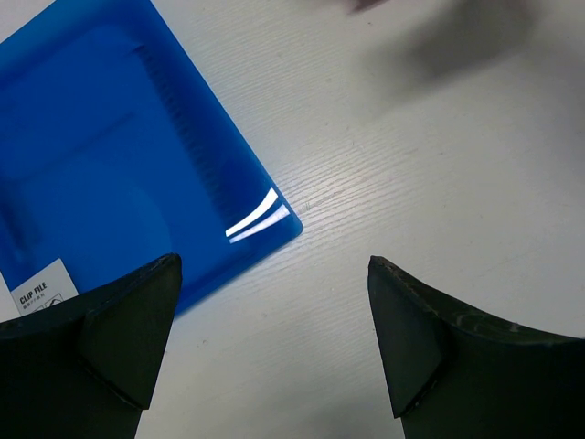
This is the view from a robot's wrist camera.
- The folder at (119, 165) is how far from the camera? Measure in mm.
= 319
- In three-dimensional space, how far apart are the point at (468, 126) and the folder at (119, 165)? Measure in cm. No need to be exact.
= 31
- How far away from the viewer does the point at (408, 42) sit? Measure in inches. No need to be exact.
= 13
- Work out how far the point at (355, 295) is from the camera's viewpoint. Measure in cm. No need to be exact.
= 29
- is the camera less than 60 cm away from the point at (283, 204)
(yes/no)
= yes
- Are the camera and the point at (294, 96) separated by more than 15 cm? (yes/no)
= yes
